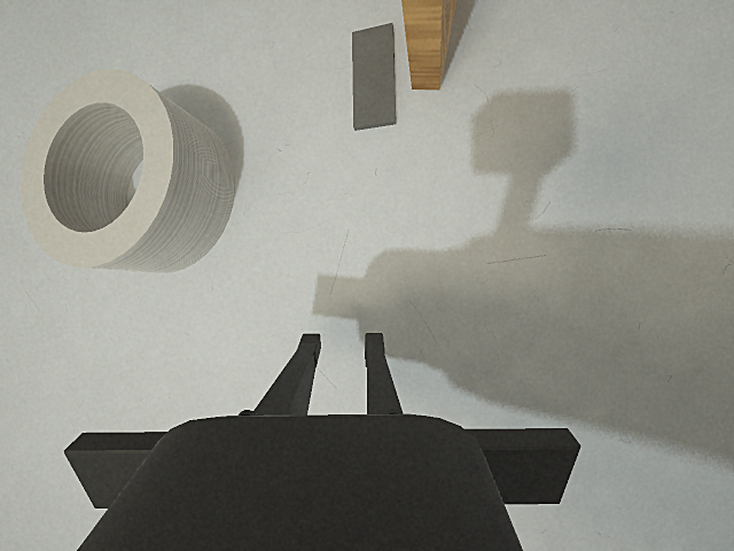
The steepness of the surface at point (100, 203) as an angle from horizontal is 90°.
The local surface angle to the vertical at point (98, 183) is 0°.
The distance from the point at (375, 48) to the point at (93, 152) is 19.8cm.
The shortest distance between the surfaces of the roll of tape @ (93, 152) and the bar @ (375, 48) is 8.9cm.
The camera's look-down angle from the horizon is 76°.
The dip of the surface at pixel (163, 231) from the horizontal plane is 90°.
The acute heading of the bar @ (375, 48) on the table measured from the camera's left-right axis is 89°.
